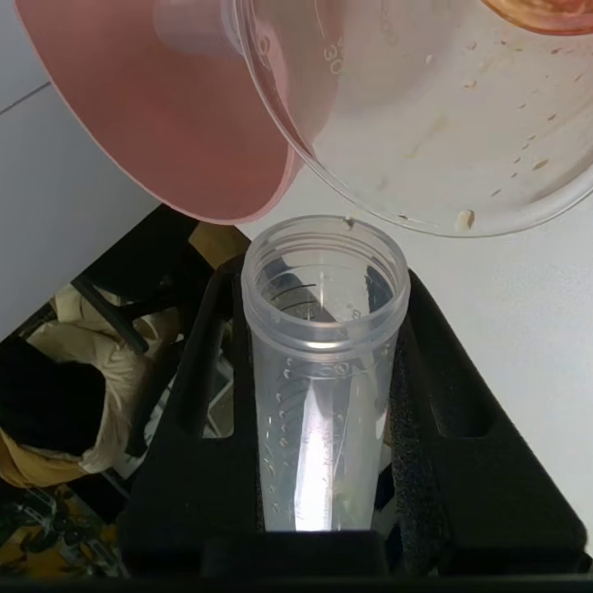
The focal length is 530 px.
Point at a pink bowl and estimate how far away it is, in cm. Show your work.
Location: (167, 108)
Edges: (100, 147), (193, 54)
Size in the image = sqrt((193 - 100)^2 + (147 - 54)^2) = 132 px
Real size: about 6.6 cm
Distance from the camera = focal length * real size / size in the image = 530 * 6.6 / 132 = 26.5 cm
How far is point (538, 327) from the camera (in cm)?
27.1
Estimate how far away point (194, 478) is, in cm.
7.2
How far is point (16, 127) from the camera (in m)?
0.413
